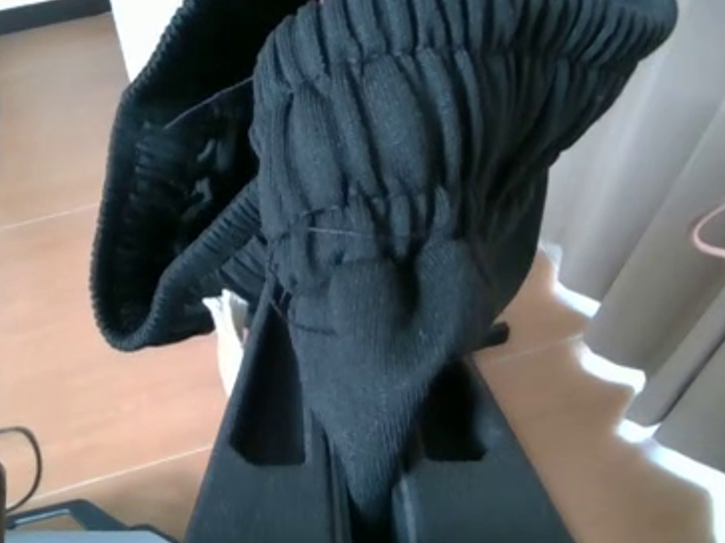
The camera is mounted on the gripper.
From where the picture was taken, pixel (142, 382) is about 1432 millimeters away.
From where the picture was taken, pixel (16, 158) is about 1953 millimeters away.
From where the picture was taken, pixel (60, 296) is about 1590 millimeters away.
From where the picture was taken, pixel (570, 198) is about 1537 millimeters away.
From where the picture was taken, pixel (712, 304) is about 1146 millimeters away.
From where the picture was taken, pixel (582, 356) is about 1530 millimeters away.
